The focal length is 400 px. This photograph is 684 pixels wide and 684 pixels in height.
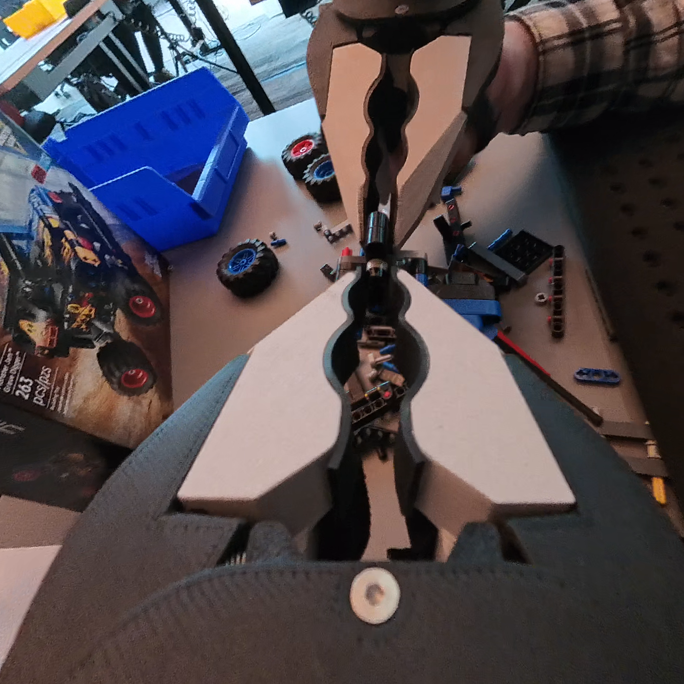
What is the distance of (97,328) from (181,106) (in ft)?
1.22

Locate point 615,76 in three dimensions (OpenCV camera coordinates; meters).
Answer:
(0.183, -0.176, 0.238)

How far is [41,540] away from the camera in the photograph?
1.112 ft

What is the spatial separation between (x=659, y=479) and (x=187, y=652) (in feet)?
0.71

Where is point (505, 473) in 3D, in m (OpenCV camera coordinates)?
(0.028, 0.022, 0.067)

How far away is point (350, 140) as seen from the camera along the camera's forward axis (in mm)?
165

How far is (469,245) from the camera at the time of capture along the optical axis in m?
0.31

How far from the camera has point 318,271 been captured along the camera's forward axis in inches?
14.46

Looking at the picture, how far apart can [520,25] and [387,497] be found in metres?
0.31

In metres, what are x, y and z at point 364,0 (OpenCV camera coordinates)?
(0.012, -0.161, 0.178)

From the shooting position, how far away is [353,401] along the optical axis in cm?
26.4

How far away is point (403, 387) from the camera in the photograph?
0.846 feet

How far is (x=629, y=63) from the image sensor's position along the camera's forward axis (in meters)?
0.23

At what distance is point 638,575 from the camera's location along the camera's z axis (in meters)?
0.05

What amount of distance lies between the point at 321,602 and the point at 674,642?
4.3 cm

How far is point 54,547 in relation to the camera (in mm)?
326

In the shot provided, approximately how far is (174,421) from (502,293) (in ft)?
0.81
